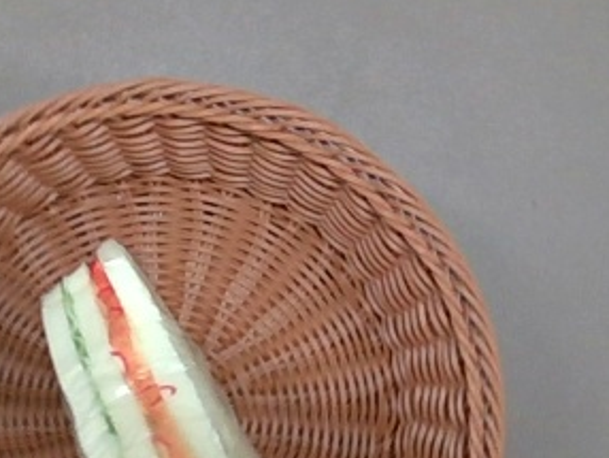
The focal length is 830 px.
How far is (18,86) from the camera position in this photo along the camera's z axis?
0.39 metres

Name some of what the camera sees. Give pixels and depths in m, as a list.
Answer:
- sandwich (154,418): 0.296 m
- basket (382,290): 0.383 m

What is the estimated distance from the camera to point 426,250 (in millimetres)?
346

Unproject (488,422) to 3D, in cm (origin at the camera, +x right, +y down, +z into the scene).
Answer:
(7.7, 8.2, 35.2)

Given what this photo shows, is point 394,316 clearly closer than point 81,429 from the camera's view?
No

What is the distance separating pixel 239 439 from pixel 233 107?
0.13m

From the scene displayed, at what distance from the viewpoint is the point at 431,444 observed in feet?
1.22

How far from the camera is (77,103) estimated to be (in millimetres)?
334

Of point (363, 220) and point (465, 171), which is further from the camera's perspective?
point (465, 171)

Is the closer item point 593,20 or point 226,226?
point 226,226

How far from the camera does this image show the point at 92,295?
13.18 inches

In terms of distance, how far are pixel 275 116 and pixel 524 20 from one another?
147mm

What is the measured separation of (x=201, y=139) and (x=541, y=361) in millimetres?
201

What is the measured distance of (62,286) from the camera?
13.61 inches

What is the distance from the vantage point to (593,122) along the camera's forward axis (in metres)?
0.42

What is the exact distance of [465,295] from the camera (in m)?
0.35

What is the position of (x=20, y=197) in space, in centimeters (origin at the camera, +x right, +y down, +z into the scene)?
(-12.6, -1.4, 35.8)

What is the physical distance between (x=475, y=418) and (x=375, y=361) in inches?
2.40
